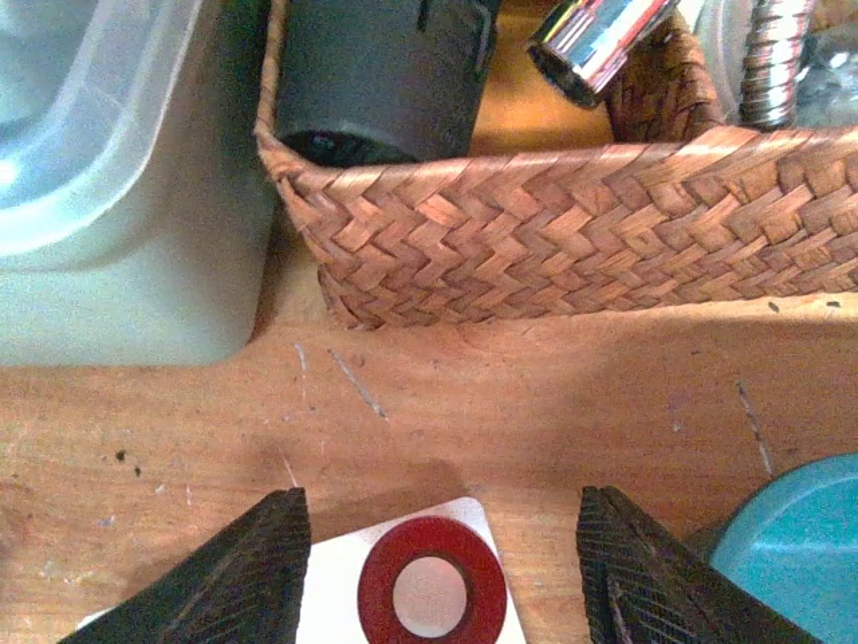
<question>Which side of the fingers is the large spring at column 772, row 65 on, and how far over, in millimeters? Answer in JSON. Count right as positive.</question>
<answer>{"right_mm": 81}</answer>
<question>The white stand at column 335, row 584 - up or down from the tool axis in the wrist image? Answer in JSON.</question>
<answer>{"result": "down"}</answer>
<question>Does the TCP fall short of the white stand at column 335, row 584 after 20 millimeters along its heading? Answer in JSON.</question>
<answer>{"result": true}</answer>
<question>Up or down in the image to point at the large spring at column 772, row 65? Answer in JSON.</question>
<answer>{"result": "up"}</answer>
<question>How far should you strafe to line up with the white stand at column 335, row 584, in millimeters? Answer in JSON. Positive means right.</question>
<answer>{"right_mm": -30}</answer>
